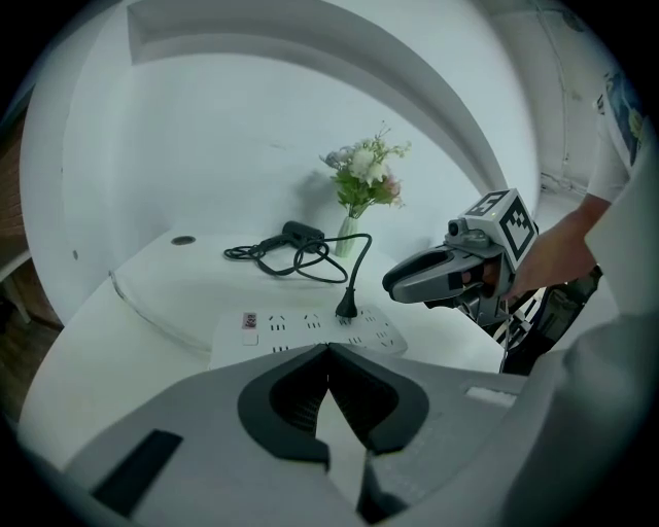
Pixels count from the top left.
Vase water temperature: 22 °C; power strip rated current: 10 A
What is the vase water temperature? 22 °C
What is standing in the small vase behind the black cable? A bunch of flowers
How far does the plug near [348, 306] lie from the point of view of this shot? about 19.2 centimetres
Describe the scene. A white table against a white wall holds a power strip with a black plug in it, a coiled black cable and a small vase of flowers. A gripper with dark jaws is at the bottom of the view. On the right, a person's arm reaches in with another hand-held gripper that carries a black and white marker.
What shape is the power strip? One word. Rectangular
